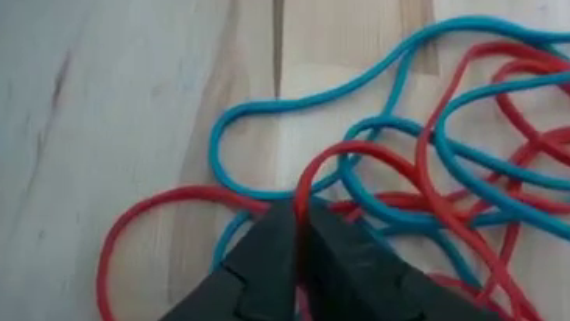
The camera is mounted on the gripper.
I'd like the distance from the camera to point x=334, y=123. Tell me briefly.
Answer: The depth of point x=334, y=123 is 5.1 in.
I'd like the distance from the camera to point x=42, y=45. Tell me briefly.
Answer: The depth of point x=42, y=45 is 5.0 in.
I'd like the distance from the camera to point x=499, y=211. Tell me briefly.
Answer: The depth of point x=499, y=211 is 4.8 in.
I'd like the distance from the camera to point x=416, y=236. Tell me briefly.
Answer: The depth of point x=416, y=236 is 4.8 in.
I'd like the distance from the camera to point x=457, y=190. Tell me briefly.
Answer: The depth of point x=457, y=190 is 4.9 in.
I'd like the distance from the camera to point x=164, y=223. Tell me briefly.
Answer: The depth of point x=164, y=223 is 4.5 in.
